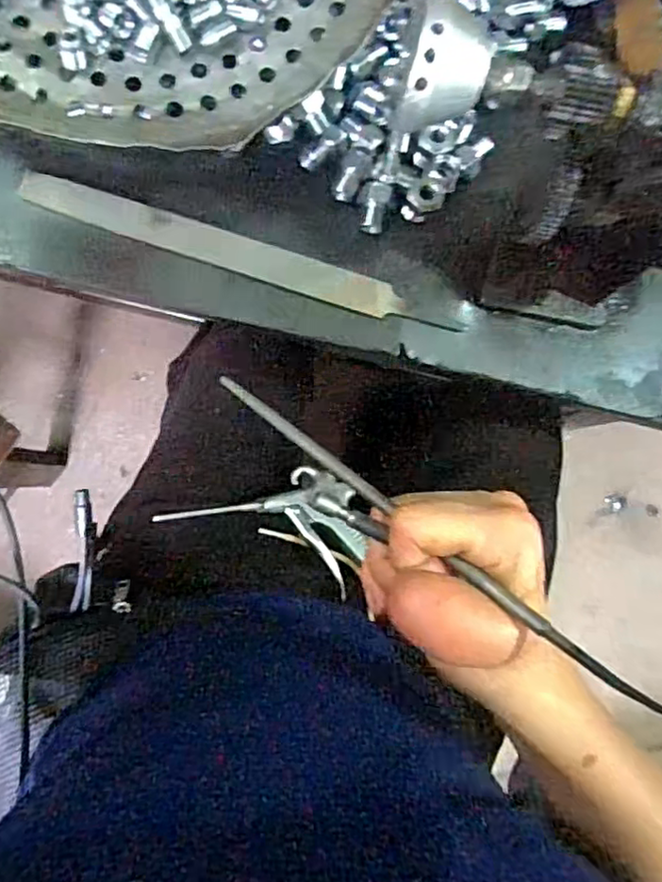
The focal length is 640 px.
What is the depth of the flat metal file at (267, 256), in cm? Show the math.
Edges: (21, 181), (464, 330)
Physical span ≈ 30.6 cm
Apparent span = √((464 − 21)² + (330 − 181)²) = 467 px
Distance from the camera = focal length × physical span / apparent span = 640 × 30.6 / 467 = 41.9 cm
